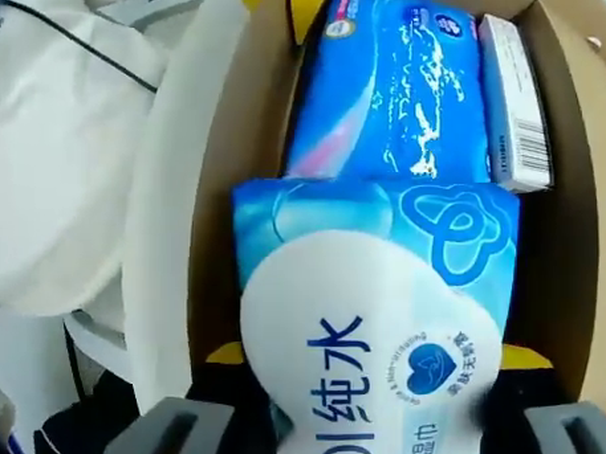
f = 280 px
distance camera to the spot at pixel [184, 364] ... 17.3 centimetres
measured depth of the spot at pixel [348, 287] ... 6.6 centimetres
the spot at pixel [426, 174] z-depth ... 11.1 centimetres
